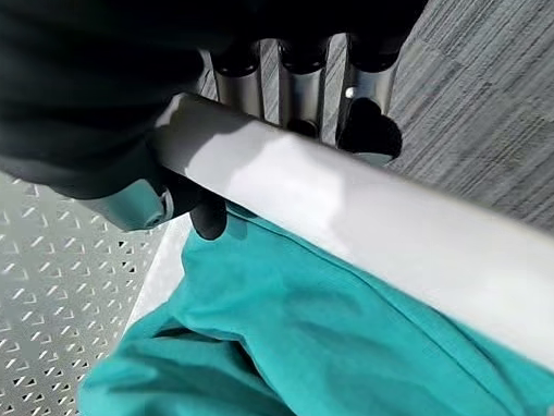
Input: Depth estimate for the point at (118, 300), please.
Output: 24.8 cm
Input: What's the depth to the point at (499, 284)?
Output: 6.9 cm
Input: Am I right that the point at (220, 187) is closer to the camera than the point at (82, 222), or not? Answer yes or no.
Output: Yes
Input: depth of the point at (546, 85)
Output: 58.5 cm
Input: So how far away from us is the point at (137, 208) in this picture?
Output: 9.1 cm
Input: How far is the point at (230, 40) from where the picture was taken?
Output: 7.2 cm
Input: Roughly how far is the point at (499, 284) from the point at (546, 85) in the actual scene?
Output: 68.9 cm
